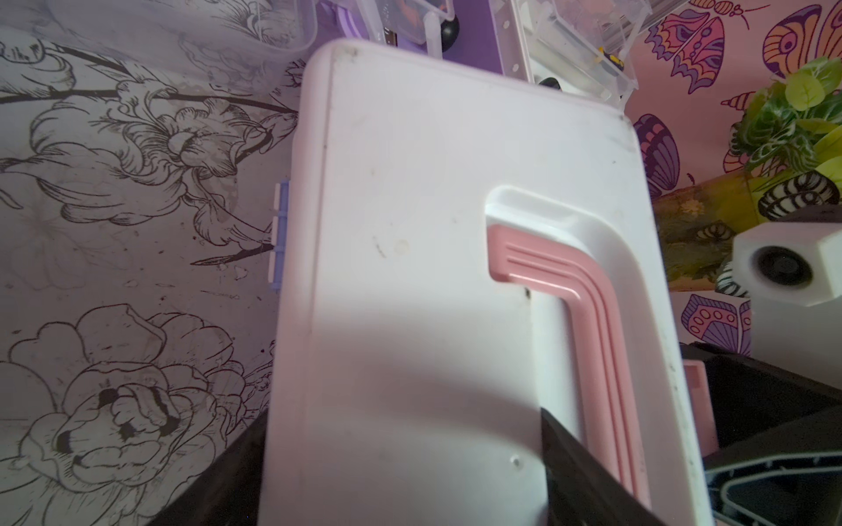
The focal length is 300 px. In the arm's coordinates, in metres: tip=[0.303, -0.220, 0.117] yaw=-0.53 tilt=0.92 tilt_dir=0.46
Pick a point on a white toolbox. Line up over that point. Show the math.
White toolbox: pixel (425, 355)
Where the gripper would land: (408, 424)
Gap right in the image: about -0.010 m (measured in the arm's xy plane; from this camera angle, the point appears right of the landing spot)
Gap up in the image: about 0.022 m
Image right, in the arm's axes = (cos(yaw), sin(yaw)) = (cos(-0.53), sin(-0.53)) = (0.863, -0.506)
Image up, in the arm's axes = (-sin(yaw), cos(yaw)) = (0.506, 0.863)
Move = gap right * image right + gap up * image up = -0.010 * (0.863, -0.506) + 0.022 * (0.506, 0.863) = (0.003, 0.024) m
Target = tip + move = (0.303, -0.220) + (0.003, 0.024) = (0.306, -0.196) m
Distance to move = sqrt(0.003^2 + 0.024^2) = 0.024 m
Lined up before moving (within 0.02 m)? 0.024 >= 0.02, so no
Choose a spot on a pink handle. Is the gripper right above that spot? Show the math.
Pink handle: pixel (533, 261)
Where the gripper would land: (408, 424)
Gap right in the image: about 0.024 m
Gap up in the image: about 0.046 m
Image right, in the arm's axes = (cos(yaw), sin(yaw)) = (cos(-0.53), sin(-0.53)) = (0.863, -0.506)
Image up, in the arm's axes = (-sin(yaw), cos(yaw)) = (0.506, 0.863)
Move = gap right * image right + gap up * image up = 0.024 * (0.863, -0.506) + 0.046 * (0.506, 0.863) = (0.044, 0.028) m
Target = tip + move = (0.303, -0.220) + (0.044, 0.028) = (0.347, -0.192) m
Distance to move = sqrt(0.044^2 + 0.028^2) = 0.052 m
Lined up (within 0.02 m)? 0.052 >= 0.02, so no
